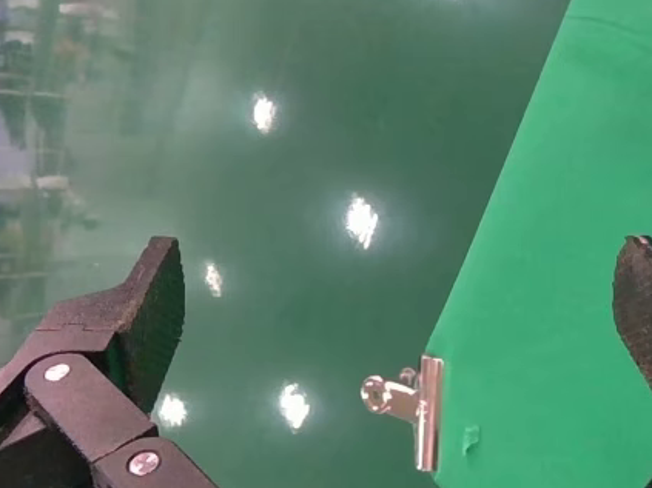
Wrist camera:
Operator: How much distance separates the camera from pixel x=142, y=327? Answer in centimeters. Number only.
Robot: 12.9
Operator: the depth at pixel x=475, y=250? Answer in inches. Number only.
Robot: 15.7
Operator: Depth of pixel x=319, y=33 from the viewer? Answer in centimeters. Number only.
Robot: 52.5
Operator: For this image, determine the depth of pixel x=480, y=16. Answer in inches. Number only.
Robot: 15.2
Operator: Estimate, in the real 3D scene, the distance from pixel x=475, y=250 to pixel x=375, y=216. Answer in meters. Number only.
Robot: 0.100
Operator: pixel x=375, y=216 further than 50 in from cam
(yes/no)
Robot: No.
